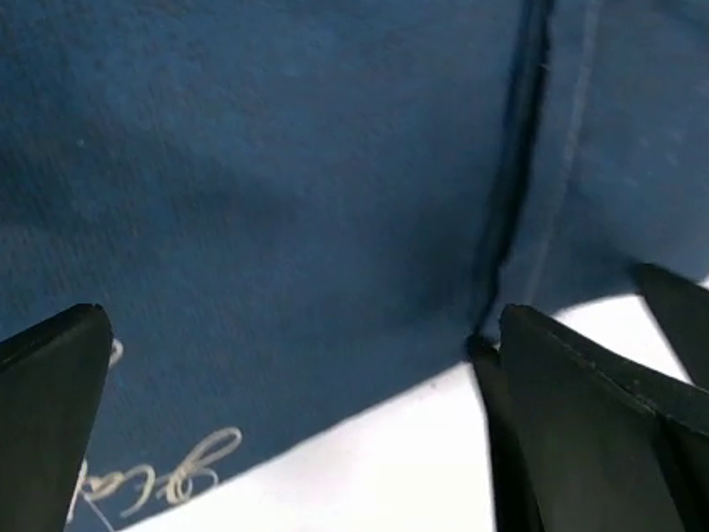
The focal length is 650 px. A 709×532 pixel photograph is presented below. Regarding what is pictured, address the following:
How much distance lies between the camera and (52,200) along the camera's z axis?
5.95 inches

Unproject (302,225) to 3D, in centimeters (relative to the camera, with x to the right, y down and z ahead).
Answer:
(-1.5, -1.2, 19.3)

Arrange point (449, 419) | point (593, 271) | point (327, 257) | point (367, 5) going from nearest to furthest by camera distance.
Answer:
point (367, 5)
point (327, 257)
point (593, 271)
point (449, 419)

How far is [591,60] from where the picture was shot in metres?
0.209

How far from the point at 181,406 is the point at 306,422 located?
5.9cm

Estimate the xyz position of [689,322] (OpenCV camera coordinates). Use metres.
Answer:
(0.134, 0.022, 0.265)

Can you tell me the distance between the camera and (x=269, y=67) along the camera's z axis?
15.5 cm

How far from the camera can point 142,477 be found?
232 millimetres

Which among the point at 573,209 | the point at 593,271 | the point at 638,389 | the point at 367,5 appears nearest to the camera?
the point at 638,389

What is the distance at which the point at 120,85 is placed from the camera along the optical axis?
0.462 feet

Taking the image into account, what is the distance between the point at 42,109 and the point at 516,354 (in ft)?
0.376

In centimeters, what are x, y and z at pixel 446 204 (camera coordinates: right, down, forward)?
(3.0, -2.1, 21.7)

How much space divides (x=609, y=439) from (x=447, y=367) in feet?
0.627

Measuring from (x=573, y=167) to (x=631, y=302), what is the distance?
0.421 ft

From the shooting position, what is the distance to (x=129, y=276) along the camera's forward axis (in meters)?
0.175

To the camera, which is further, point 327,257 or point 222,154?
point 327,257

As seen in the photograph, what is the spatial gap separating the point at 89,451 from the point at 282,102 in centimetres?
13.1

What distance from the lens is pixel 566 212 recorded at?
249mm

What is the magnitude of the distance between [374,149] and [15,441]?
4.74 inches

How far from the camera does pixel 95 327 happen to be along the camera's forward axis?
0.139m

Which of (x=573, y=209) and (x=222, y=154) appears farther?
(x=573, y=209)

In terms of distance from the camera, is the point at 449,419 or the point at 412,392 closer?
the point at 412,392

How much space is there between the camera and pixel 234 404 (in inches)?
9.09
